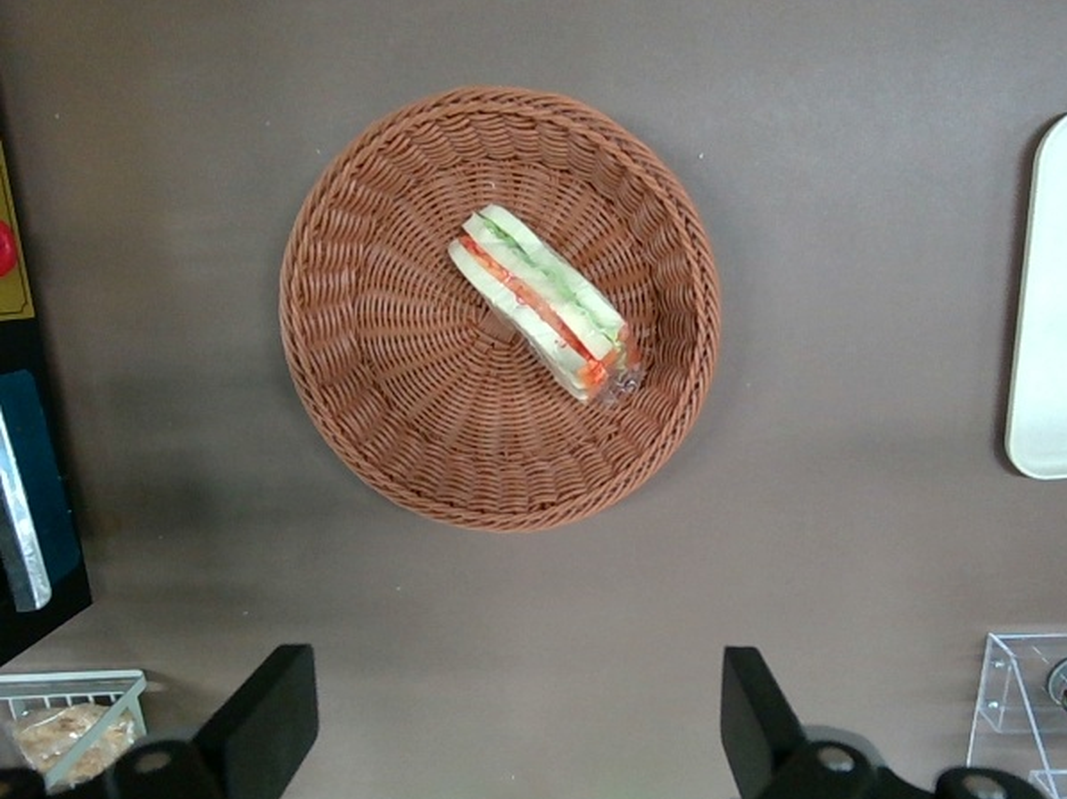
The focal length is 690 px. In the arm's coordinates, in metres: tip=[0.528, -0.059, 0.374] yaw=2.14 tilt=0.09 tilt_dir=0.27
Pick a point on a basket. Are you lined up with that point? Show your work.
Basket: at (402, 355)
Spot straight below the gripper: (570, 380)
Offset right in the picture ≈ -0.122 m
Offset up in the picture ≈ 0.021 m
Picture right, in the arm's axes = (cos(yaw), sin(yaw)) = (cos(2.14), sin(2.14)) = (-0.539, 0.842)
Picture up, in the arm's axes = (-sin(yaw), cos(yaw)) = (-0.842, -0.539)
Move = offset right · picture right + offset up · picture up = -0.122 · (-0.539, 0.842) + 0.021 · (-0.842, -0.539) = (0.048, -0.114) m
Goal = tip + move = (0.528, -0.059) + (0.048, -0.114) = (0.576, -0.173) m
Length of the move = √(0.048² + (-0.114)²) = 0.124 m
Lined up (within 0.02 m)? 0.124 ≥ 0.02, so no
